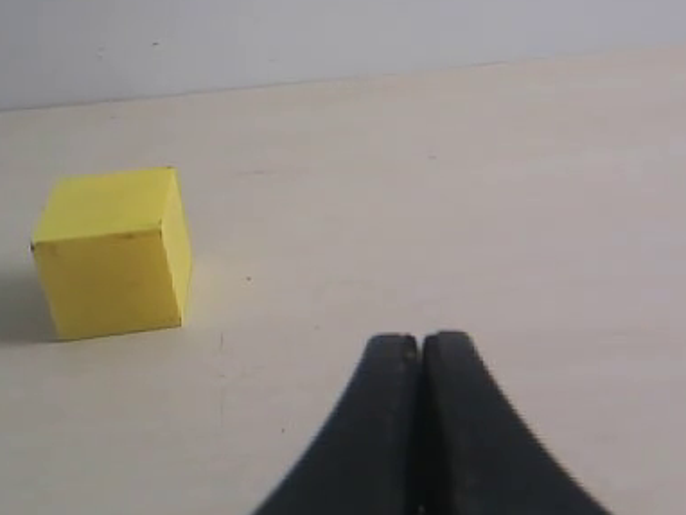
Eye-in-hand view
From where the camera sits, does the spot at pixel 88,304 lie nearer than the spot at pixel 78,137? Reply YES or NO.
YES
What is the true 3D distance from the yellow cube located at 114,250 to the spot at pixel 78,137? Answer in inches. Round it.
approximately 8 in
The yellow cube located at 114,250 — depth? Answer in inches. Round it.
approximately 15 in
